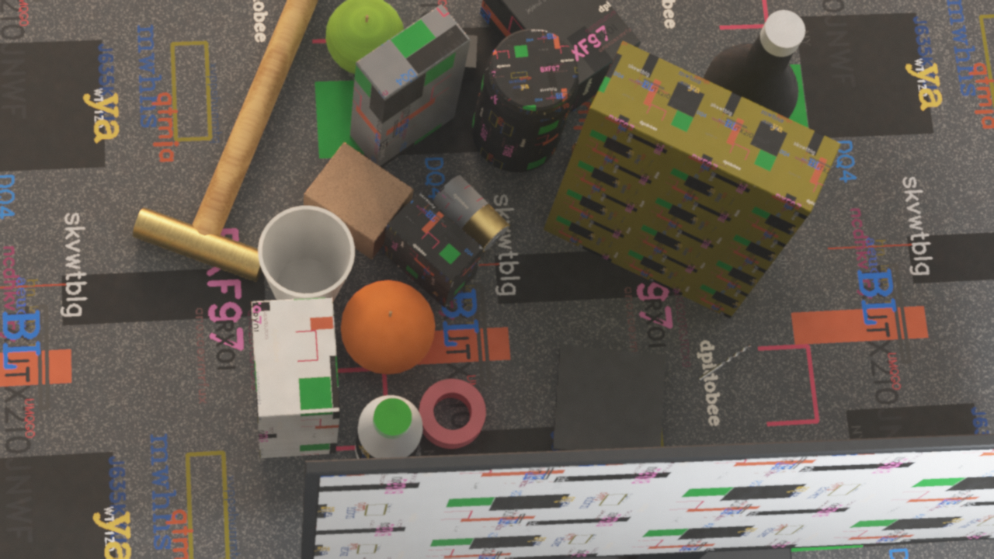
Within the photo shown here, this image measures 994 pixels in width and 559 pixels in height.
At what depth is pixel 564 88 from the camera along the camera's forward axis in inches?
64.71

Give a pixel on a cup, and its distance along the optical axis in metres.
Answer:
(306, 253), 1.720 metres

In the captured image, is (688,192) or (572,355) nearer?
(688,192)

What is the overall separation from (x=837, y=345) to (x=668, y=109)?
36.0 cm

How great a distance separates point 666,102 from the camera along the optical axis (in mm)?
1497

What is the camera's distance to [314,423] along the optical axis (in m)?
1.573

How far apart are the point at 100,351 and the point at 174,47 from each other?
279 millimetres

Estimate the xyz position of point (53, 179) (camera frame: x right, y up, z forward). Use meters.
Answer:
(-0.377, 0.085, 1.732)

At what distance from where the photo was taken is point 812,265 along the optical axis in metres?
1.777

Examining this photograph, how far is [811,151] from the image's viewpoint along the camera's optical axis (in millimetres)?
1497

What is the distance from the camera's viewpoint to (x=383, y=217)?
5.571 ft

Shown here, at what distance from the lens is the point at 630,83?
1.498 metres

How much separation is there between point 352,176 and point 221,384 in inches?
8.05

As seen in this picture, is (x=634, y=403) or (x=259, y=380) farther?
(x=634, y=403)

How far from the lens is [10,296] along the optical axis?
169.9 centimetres

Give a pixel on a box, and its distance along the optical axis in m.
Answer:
[408, 87], 1.616 m

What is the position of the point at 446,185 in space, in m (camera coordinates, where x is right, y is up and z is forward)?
(-0.042, 0.080, 1.730)

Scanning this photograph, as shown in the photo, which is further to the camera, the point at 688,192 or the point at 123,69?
the point at 123,69

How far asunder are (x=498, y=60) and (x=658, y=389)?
0.312m
